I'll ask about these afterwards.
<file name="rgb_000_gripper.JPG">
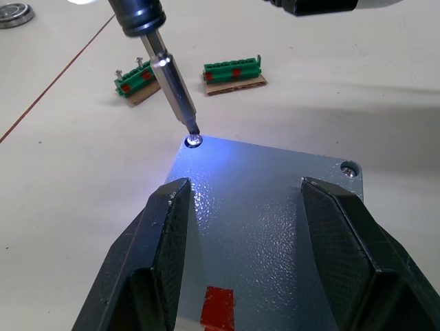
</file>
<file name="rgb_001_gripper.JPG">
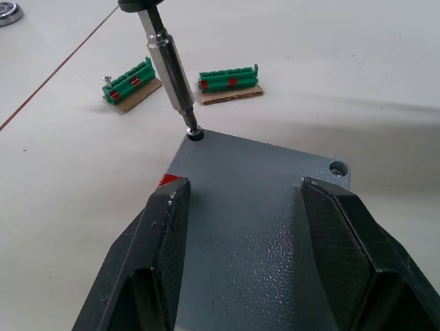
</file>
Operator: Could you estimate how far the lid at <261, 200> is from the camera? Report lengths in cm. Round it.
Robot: About 10 centimetres
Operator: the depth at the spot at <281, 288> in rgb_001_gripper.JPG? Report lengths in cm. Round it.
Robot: About 8 centimetres
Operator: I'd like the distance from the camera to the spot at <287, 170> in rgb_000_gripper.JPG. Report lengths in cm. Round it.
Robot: About 11 centimetres
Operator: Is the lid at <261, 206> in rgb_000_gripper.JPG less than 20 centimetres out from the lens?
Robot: Yes
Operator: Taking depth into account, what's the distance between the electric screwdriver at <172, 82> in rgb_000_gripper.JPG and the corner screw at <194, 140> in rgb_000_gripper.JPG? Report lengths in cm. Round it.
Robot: About 3 centimetres
